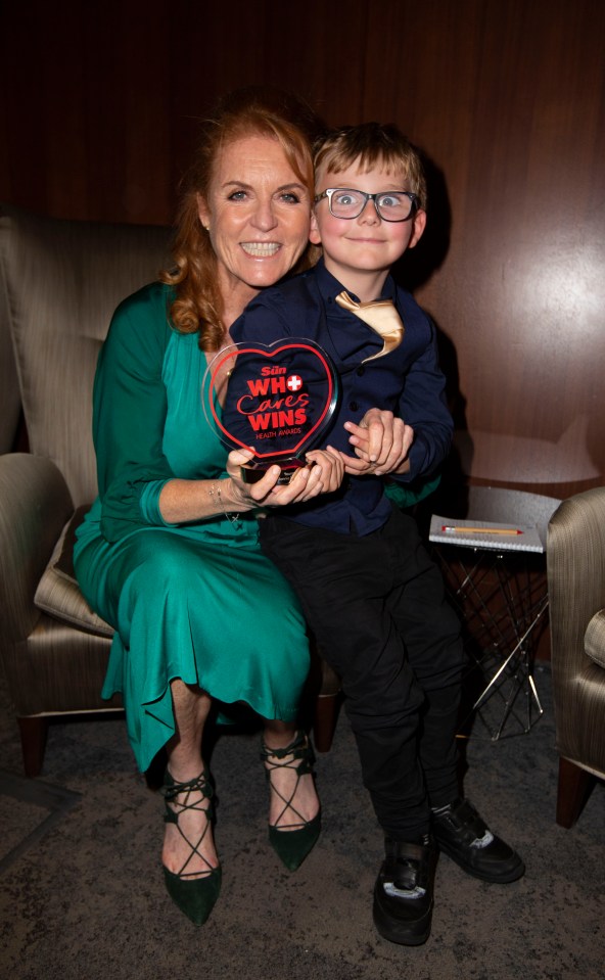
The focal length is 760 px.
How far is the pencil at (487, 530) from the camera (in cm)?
164.4
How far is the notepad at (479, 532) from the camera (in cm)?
161.4
